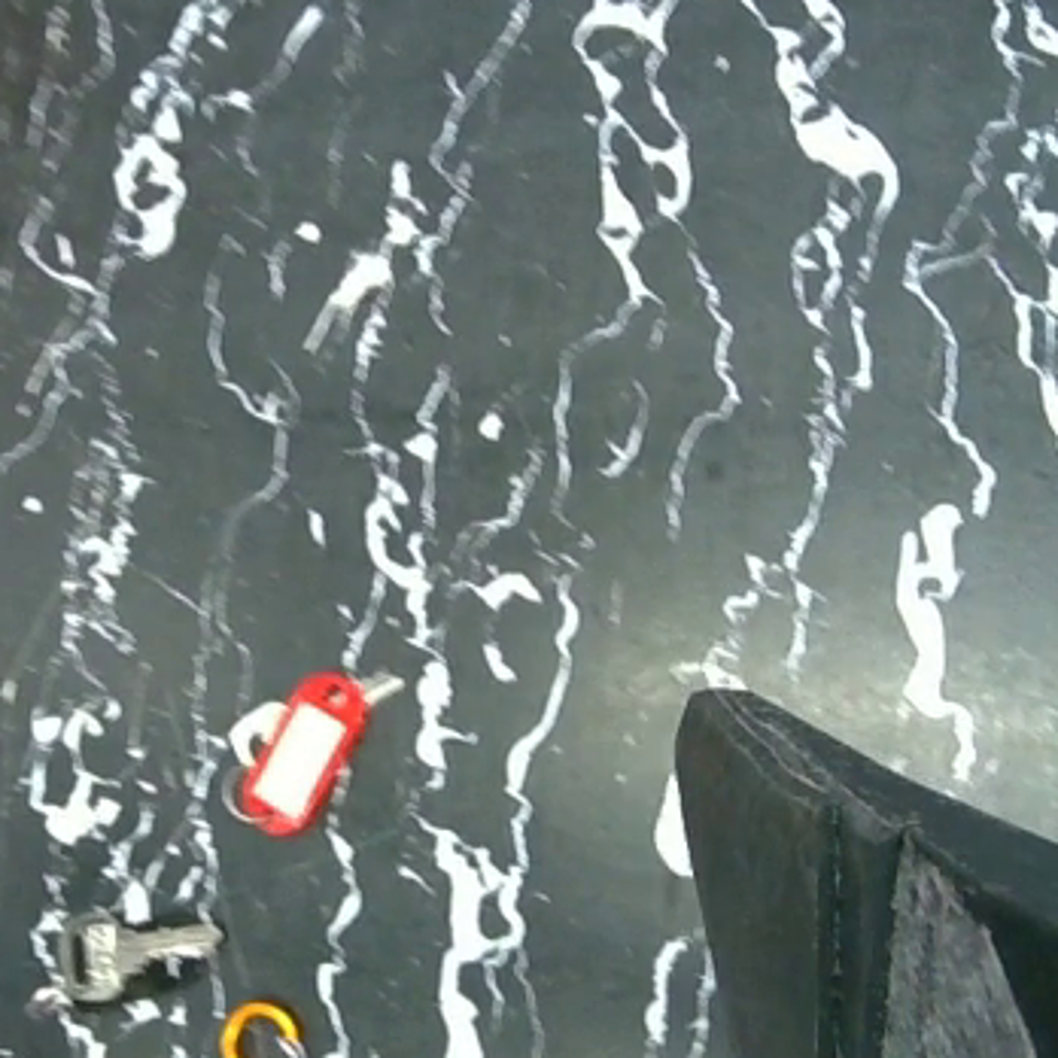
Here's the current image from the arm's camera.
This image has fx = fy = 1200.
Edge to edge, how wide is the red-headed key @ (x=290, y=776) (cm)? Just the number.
2.2

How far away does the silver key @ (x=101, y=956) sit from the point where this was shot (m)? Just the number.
0.350

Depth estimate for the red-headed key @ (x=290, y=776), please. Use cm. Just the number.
33.9

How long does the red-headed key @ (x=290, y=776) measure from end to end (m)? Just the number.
0.048

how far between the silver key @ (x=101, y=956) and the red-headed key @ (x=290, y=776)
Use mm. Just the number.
79

